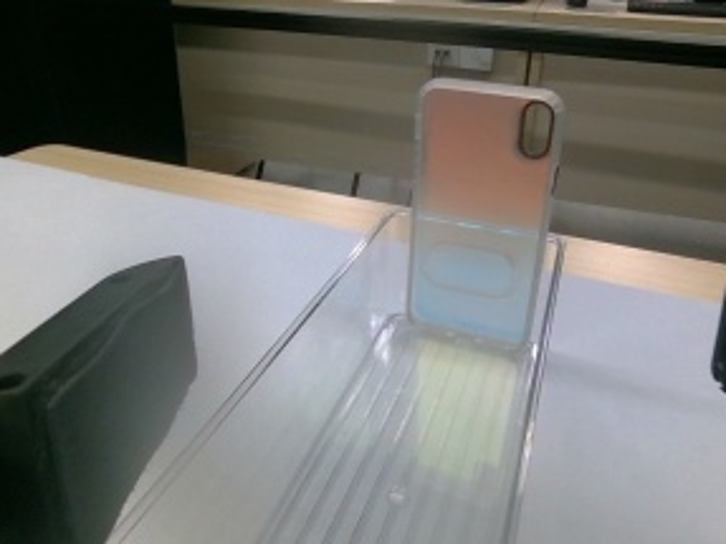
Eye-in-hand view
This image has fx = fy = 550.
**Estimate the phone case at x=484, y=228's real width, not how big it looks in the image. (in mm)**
About 73 mm.

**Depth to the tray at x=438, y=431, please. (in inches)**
Somewhere near 10.5 in.

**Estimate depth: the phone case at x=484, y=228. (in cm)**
29.9 cm from the camera.

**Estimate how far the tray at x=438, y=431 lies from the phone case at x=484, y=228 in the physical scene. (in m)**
Somewhere around 0.108 m.

